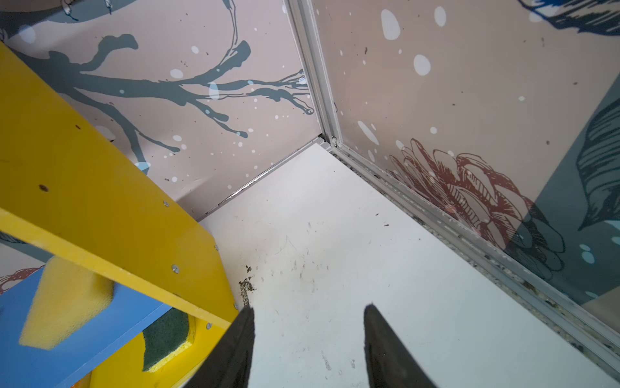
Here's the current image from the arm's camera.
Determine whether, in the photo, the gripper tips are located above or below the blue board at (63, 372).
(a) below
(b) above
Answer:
(b)
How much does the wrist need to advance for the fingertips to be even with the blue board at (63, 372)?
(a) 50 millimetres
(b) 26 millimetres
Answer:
(a)
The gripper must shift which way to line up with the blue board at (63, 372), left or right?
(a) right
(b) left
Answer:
(b)
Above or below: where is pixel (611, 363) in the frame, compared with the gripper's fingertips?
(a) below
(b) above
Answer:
(a)
